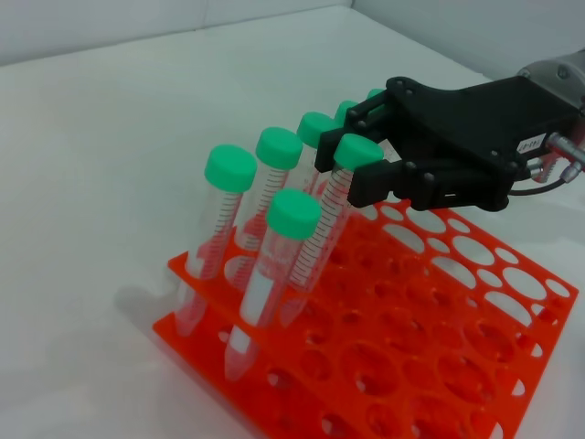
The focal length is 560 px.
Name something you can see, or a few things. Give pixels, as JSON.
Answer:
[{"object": "green-capped clear plastic test tube", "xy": [321, 230]}]

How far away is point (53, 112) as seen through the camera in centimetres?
42.2

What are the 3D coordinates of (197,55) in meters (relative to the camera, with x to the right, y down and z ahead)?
(-0.092, -0.175, 0.587)

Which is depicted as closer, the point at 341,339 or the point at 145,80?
the point at 341,339

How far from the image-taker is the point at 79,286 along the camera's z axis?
302 mm

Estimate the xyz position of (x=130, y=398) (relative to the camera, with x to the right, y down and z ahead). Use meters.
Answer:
(-0.073, 0.082, 0.261)

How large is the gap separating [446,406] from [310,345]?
0.227 feet

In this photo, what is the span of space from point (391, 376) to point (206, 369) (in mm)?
90

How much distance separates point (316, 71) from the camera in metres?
0.66

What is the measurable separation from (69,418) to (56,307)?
0.209ft

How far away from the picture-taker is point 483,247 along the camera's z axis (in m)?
0.43

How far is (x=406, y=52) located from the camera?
83.0 centimetres

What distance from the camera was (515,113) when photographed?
276mm

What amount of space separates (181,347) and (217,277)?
4.6 cm

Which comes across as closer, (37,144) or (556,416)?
(556,416)

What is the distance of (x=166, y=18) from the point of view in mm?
591

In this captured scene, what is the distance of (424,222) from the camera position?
0.41m

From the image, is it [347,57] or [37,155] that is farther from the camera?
[347,57]
